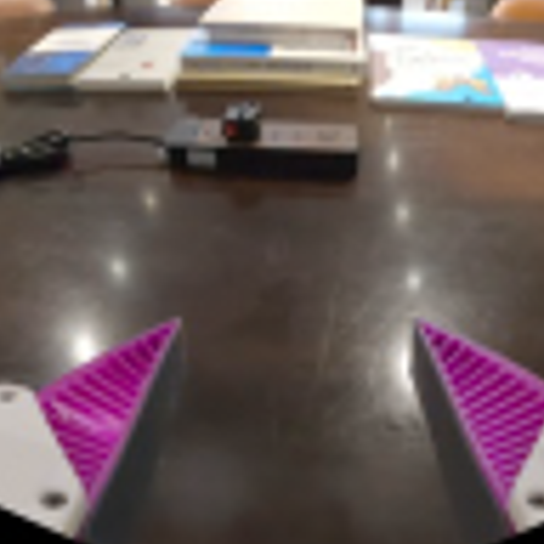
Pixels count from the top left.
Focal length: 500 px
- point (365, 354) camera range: 38 centimetres
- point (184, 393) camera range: 36 centimetres
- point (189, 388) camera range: 36 centimetres
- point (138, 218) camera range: 49 centimetres
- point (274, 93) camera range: 66 centimetres
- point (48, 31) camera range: 91 centimetres
